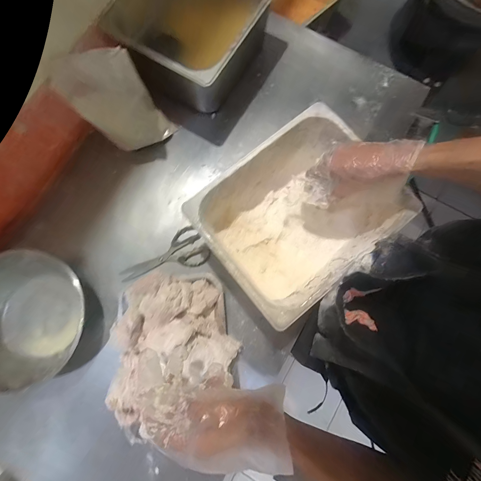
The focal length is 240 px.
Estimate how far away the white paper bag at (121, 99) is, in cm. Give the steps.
Edge pixels: (75, 53), (138, 149)
Actual span ≈ 23.0 cm
Span in pixels = sqrt((138 - 75)^2 + (149 - 53)^2) = 115 px
Distance from the camera = focal length * actual span / span in pixels = 240 * 23.0 / 115 = 48.0 cm
